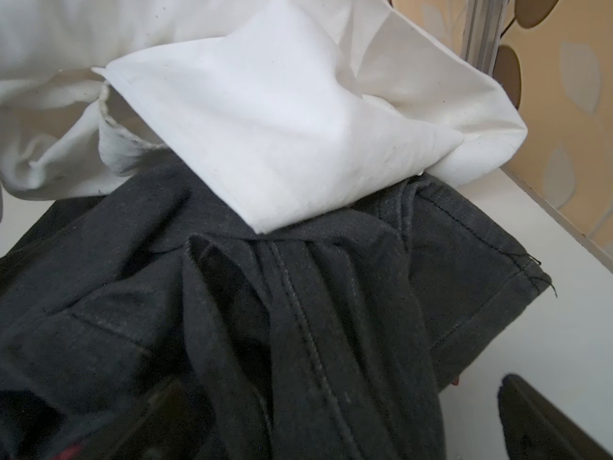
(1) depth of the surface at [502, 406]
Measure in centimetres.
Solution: 8.7 cm
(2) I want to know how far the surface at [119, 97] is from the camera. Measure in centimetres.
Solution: 15.7 cm
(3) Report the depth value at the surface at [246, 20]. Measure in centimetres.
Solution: 15.8 cm
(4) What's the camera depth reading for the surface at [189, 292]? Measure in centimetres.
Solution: 11.9 cm
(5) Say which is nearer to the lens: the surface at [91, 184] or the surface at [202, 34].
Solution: the surface at [202, 34]
